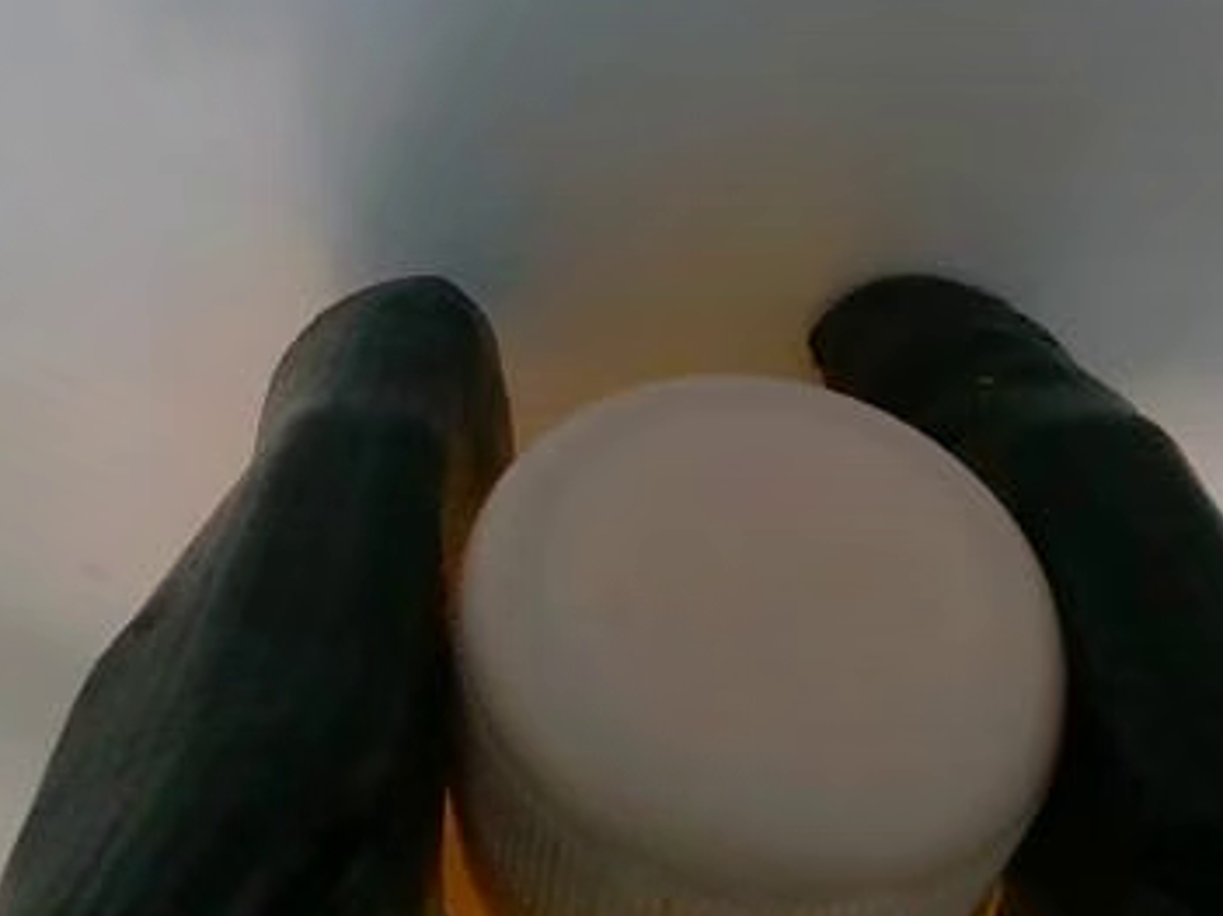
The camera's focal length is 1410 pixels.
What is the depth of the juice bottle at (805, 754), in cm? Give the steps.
Physical size ≈ 2.6 cm
Edge pixels: (464, 745), (1053, 762)
Apparent size = sqrt((1053 - 464)^2 + (762 - 745)^2) = 589 px
Depth = focal length * physical size / apparent size = 1410 * 2.6 / 589 = 6.2 cm
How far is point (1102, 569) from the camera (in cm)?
6.8
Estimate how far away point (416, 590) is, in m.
0.068
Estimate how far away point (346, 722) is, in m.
0.060
